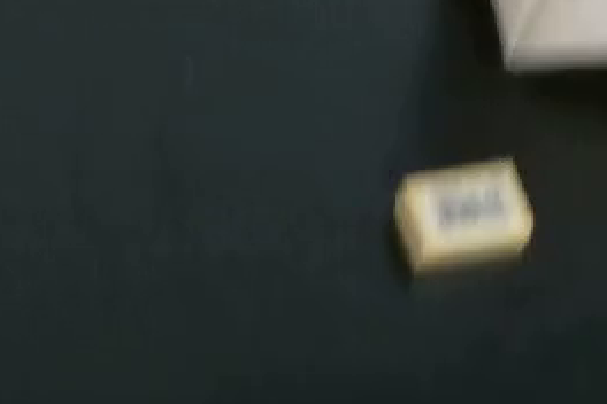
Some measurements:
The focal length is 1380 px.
### Depth of the eraser from the viewer?
Looks like 40.9 centimetres.

### Width across the eraser, please.
3.9 centimetres or so.

